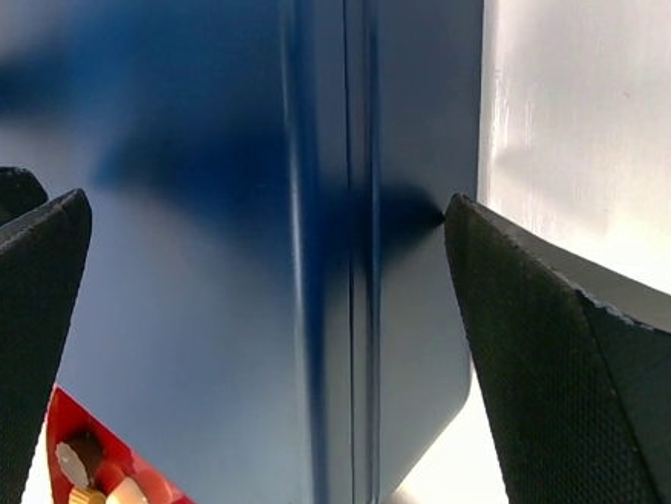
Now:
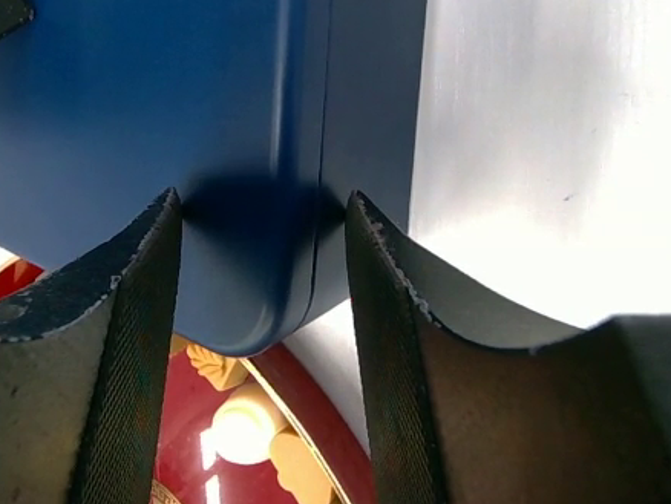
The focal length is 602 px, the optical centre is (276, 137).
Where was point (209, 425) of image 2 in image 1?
out of view
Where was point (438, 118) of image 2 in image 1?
hidden
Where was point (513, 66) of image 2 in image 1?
hidden
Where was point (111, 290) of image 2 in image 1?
on the gripper
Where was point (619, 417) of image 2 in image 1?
on the gripper
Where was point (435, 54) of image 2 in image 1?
hidden
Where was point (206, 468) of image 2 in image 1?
out of view
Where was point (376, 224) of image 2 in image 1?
on the gripper
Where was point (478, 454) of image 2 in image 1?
on the gripper
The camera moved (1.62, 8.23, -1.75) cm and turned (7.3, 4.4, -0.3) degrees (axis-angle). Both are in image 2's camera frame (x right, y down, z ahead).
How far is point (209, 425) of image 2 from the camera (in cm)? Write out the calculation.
Same point in image 1: out of view, so can't triangulate
Estimated depth: about 24.3 cm
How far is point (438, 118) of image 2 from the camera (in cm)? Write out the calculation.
Same point in image 1: hidden, so can't triangulate
Estimated depth: about 17.3 cm
